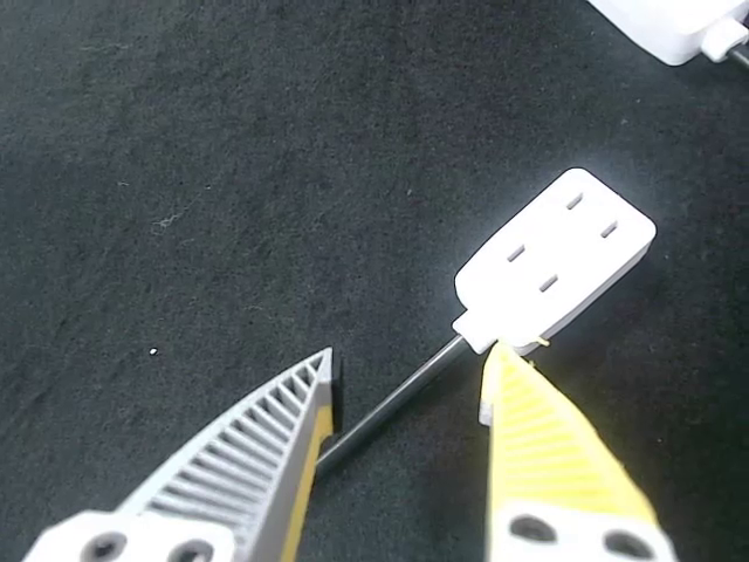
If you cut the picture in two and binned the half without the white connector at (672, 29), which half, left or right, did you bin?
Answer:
left
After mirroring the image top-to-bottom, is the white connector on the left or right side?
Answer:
right
